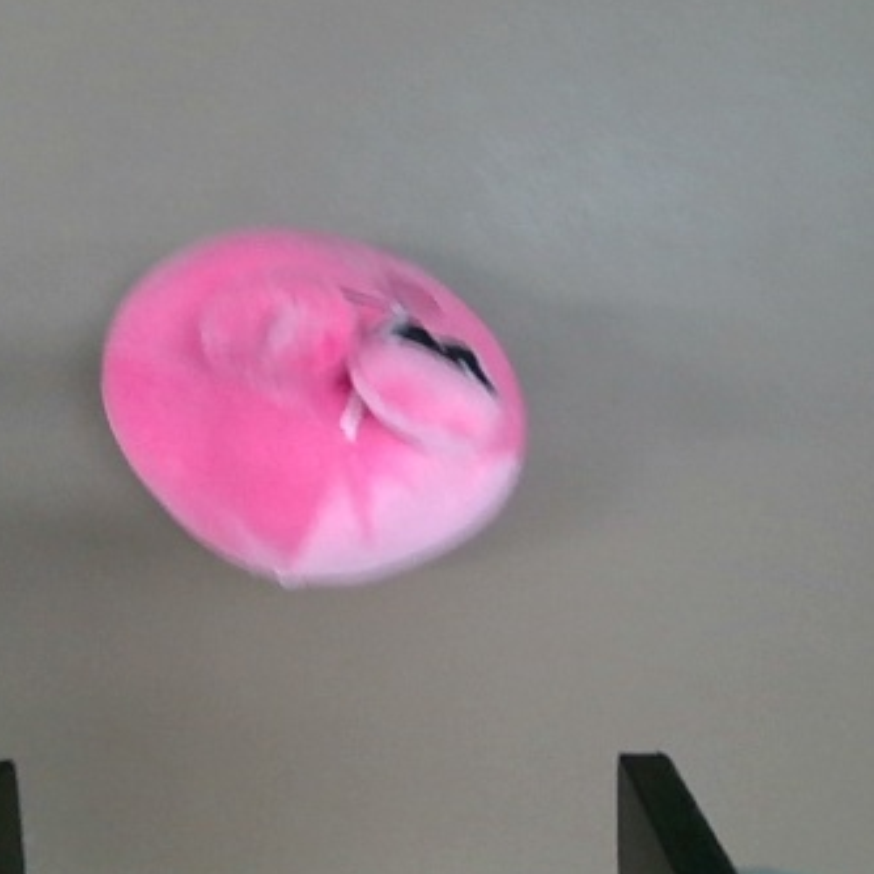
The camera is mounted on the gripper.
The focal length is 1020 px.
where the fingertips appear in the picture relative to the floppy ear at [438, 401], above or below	below
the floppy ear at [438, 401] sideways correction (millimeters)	31 right
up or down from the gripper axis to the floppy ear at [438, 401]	up
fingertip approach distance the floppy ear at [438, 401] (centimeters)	20.7
